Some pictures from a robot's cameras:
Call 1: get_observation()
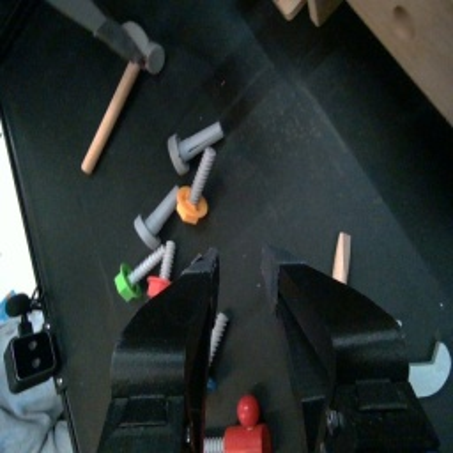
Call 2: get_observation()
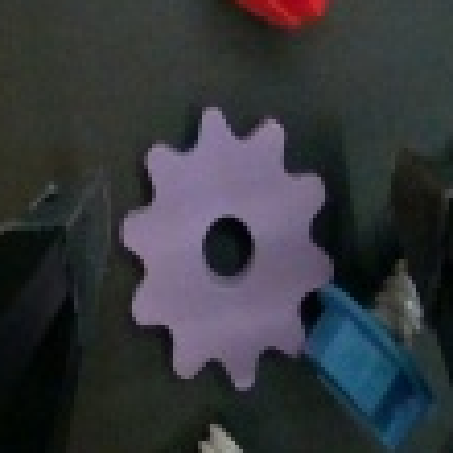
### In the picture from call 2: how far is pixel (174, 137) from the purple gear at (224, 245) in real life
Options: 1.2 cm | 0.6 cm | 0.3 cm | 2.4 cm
2.4 cm

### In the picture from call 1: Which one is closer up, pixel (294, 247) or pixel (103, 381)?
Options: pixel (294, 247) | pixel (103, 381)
pixel (294, 247)

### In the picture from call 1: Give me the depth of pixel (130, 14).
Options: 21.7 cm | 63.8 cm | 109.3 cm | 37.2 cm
37.2 cm

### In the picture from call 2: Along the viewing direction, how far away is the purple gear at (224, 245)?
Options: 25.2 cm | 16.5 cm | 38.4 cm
16.5 cm

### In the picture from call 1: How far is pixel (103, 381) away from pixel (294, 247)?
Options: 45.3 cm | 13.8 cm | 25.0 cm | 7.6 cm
25.0 cm

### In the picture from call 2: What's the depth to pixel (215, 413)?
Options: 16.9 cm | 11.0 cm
16.9 cm

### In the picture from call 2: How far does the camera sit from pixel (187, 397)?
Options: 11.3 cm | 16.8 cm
16.8 cm

